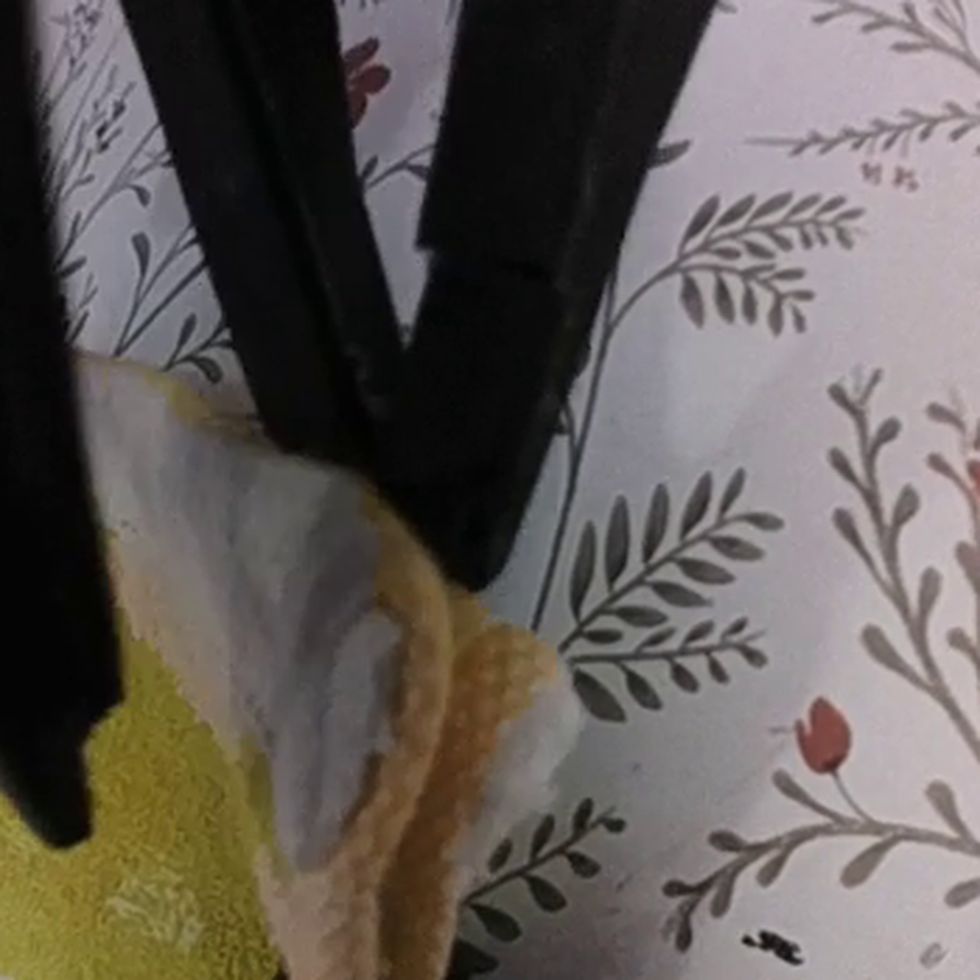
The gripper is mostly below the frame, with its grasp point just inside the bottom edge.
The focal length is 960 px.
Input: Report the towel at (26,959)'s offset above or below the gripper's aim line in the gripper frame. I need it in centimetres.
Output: 2.4 centimeters down
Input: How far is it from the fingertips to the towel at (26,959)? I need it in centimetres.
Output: About 5.5 centimeters
